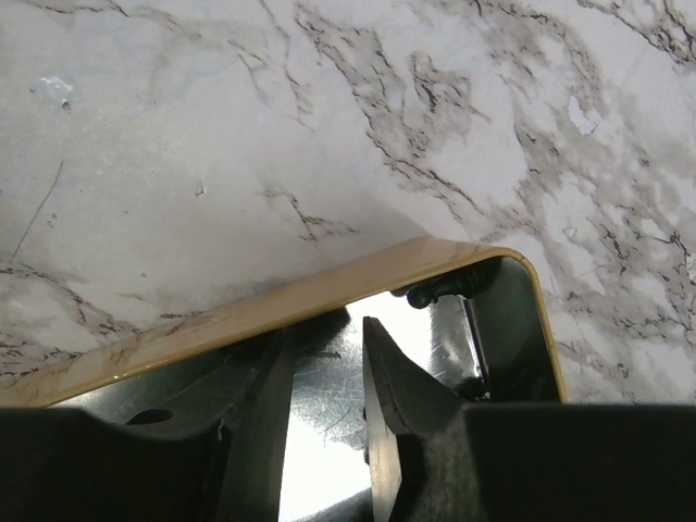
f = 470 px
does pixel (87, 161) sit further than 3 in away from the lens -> yes
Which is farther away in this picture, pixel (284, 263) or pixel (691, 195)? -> pixel (691, 195)
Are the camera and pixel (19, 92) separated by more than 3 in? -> yes
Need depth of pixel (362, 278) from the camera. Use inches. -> 5.0
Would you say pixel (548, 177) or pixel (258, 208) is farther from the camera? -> pixel (548, 177)
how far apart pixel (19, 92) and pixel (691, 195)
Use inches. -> 9.8
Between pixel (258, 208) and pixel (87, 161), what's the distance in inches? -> 2.0
